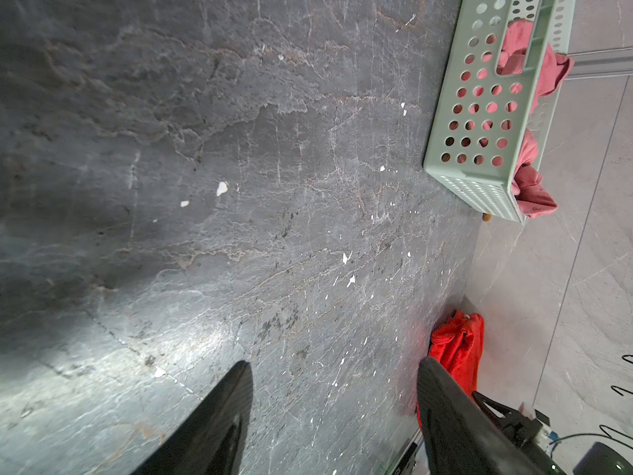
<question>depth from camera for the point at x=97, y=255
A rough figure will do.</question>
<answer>10 centimeters.</answer>
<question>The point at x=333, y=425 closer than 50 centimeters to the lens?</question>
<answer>Yes.</answer>
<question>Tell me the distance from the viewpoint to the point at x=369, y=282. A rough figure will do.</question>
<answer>24 centimeters.</answer>
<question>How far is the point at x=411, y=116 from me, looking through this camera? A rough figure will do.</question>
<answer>23 centimeters.</answer>
